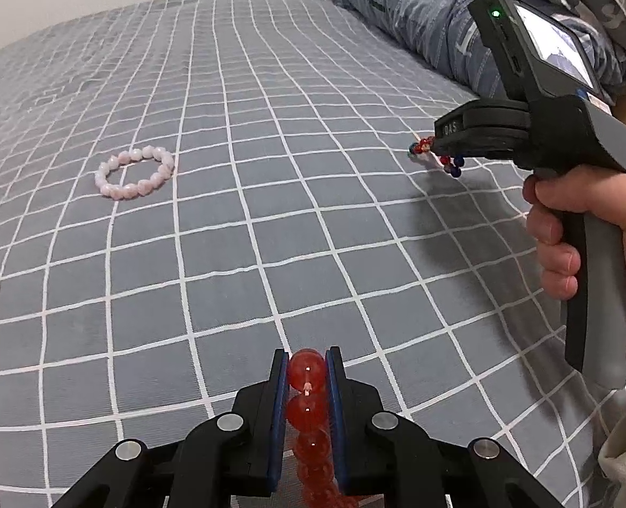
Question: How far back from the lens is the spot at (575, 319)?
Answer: Estimated at 128 mm.

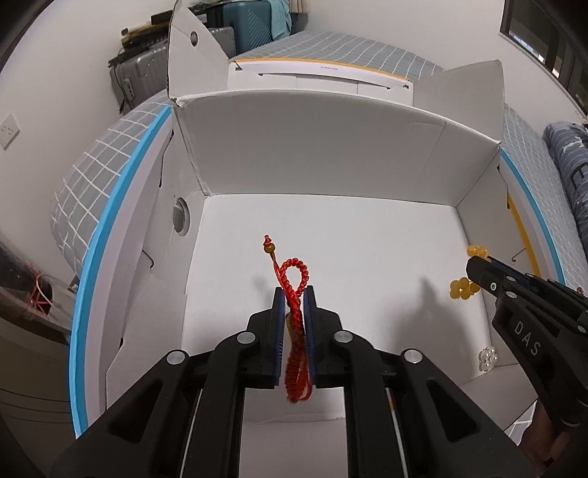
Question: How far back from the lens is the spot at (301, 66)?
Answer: Estimated at 303 mm.

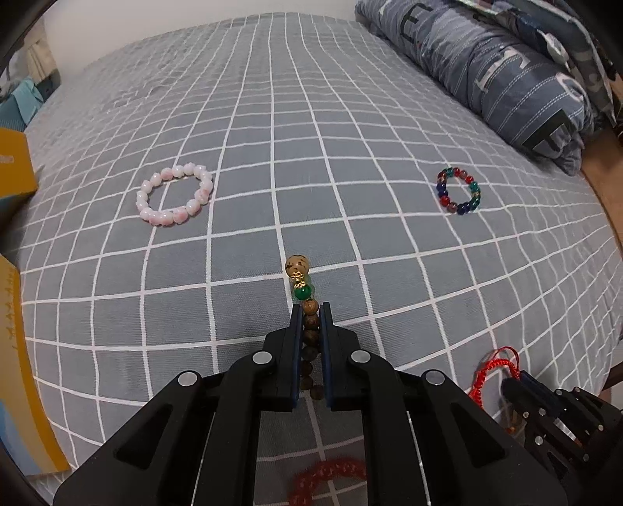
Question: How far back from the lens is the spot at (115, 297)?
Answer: Estimated at 127 mm.

